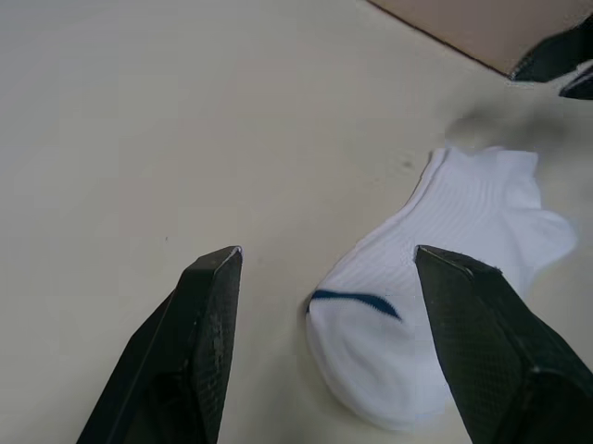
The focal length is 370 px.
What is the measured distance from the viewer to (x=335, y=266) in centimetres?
18.9

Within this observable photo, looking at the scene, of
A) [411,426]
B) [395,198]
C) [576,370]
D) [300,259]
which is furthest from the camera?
[395,198]

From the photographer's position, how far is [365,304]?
176 millimetres

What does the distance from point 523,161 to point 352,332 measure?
0.756 feet

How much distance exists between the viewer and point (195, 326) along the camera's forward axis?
6.2cm

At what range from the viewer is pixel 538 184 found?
282 mm

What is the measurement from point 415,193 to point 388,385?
12.9 cm

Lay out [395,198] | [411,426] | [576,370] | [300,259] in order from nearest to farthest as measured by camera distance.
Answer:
1. [576,370]
2. [411,426]
3. [300,259]
4. [395,198]

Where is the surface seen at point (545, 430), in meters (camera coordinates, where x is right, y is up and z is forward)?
(0.038, -0.032, 0.056)

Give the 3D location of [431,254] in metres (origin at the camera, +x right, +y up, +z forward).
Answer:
(0.034, -0.008, 0.091)

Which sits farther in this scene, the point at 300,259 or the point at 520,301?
the point at 300,259

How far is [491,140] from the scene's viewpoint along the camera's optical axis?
308mm

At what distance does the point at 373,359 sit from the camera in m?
0.159

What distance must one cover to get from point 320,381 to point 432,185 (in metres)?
0.158

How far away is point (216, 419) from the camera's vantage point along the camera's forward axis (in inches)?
2.73

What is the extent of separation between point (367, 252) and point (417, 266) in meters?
0.100

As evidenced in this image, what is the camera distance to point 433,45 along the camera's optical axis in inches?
16.42

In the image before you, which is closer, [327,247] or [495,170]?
[327,247]

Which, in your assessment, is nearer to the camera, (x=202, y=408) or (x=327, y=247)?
(x=202, y=408)

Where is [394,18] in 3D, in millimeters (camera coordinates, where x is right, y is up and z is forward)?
(120, 246, 443)

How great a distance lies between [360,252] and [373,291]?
25mm

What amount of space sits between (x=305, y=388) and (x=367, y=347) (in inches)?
1.33

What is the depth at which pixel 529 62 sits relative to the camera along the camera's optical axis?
0.250m
